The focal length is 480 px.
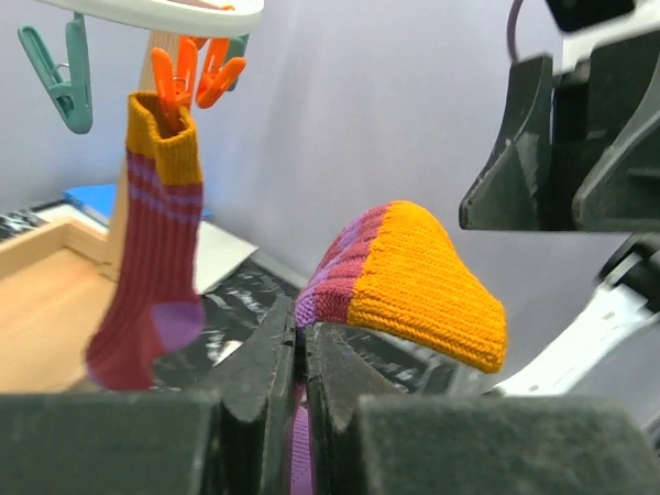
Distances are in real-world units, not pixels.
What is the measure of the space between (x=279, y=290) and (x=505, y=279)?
0.377 metres

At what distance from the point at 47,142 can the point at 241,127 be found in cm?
33.0

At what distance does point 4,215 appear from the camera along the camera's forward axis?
74.3 centimetres

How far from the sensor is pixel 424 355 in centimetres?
82.6

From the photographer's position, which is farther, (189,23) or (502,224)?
(189,23)

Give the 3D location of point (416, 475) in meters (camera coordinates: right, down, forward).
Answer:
(0.006, 0.015, 0.030)

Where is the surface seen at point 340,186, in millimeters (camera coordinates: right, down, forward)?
(17, -106, 836)

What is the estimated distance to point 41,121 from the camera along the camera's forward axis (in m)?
0.737

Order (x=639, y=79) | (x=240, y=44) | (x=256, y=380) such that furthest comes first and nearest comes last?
1. (x=240, y=44)
2. (x=639, y=79)
3. (x=256, y=380)

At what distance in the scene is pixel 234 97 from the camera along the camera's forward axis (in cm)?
87.3

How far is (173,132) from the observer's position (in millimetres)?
310

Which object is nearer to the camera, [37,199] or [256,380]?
[256,380]

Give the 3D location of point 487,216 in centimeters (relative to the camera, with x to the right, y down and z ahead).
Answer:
(7.4, -1.5, 22.7)

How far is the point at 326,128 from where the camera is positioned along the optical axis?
812 millimetres

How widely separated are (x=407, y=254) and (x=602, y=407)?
0.339ft

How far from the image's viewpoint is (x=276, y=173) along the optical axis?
2.904 feet

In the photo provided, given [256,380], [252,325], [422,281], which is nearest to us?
[256,380]

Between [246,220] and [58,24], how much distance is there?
0.451 metres

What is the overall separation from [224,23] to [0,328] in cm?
48.7

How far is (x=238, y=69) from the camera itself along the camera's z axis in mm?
341

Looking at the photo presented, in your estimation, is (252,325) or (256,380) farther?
(252,325)

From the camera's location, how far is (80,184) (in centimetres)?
86.6

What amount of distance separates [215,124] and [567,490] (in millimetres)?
947
